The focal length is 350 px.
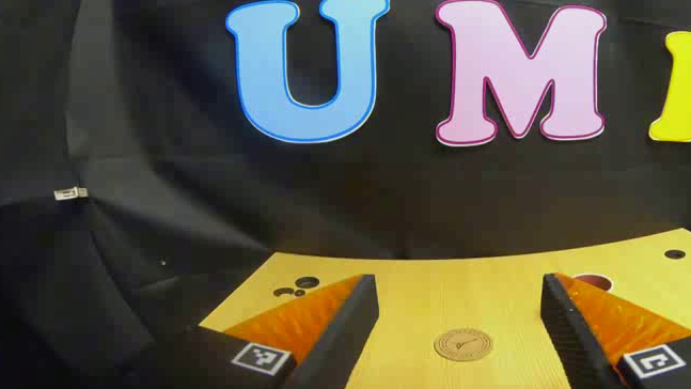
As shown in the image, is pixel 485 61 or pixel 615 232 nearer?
pixel 485 61

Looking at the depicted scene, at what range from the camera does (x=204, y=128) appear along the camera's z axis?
0.712m

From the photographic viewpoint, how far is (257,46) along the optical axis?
0.602 metres

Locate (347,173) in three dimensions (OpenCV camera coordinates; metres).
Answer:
(0.004, -0.048, 0.706)

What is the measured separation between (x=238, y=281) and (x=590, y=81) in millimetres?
991

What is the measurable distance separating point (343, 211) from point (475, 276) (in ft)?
1.071

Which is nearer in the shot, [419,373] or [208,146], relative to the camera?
[419,373]

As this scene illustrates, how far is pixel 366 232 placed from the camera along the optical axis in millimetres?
782

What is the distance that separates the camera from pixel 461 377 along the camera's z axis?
40.2 centimetres

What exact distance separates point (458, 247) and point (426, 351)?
342 millimetres

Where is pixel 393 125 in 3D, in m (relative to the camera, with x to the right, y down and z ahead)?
(0.090, -0.148, 0.633)

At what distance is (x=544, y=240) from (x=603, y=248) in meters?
0.164

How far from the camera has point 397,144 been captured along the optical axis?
651 mm

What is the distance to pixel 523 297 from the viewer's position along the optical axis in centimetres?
55.8

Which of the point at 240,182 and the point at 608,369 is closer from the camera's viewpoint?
the point at 608,369

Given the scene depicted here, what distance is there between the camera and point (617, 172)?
0.577m

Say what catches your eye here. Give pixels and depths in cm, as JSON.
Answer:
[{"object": "round brown coaster", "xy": [465, 344], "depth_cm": 47.6}]

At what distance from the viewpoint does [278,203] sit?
0.778 metres
